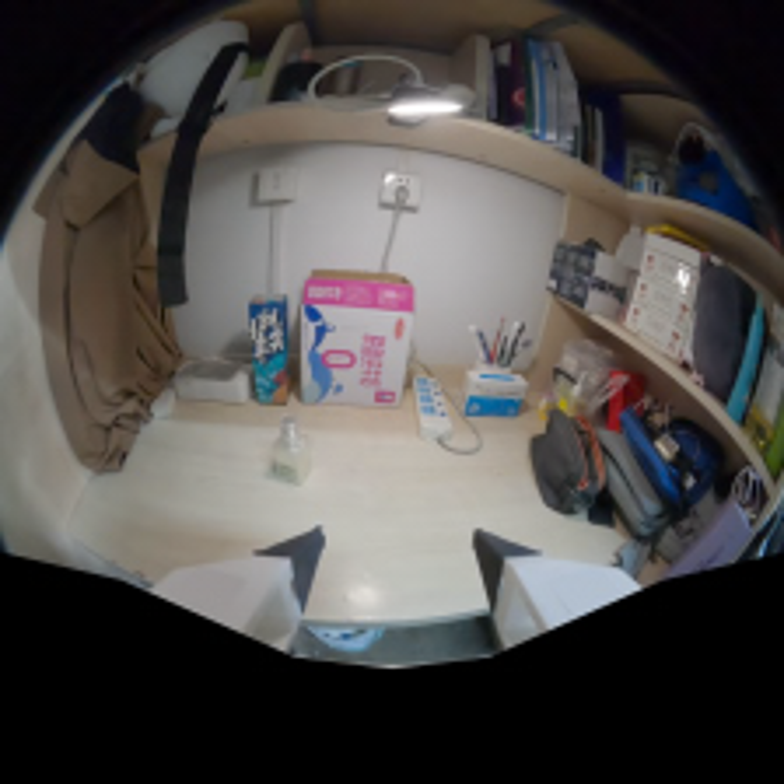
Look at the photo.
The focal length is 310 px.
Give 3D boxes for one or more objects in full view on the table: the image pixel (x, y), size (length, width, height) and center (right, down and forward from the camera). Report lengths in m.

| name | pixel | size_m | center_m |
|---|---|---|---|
| clear glass bottle | [292, 456] | [0.065, 0.031, 0.109] | [-0.156, 0.100, 0.449] |

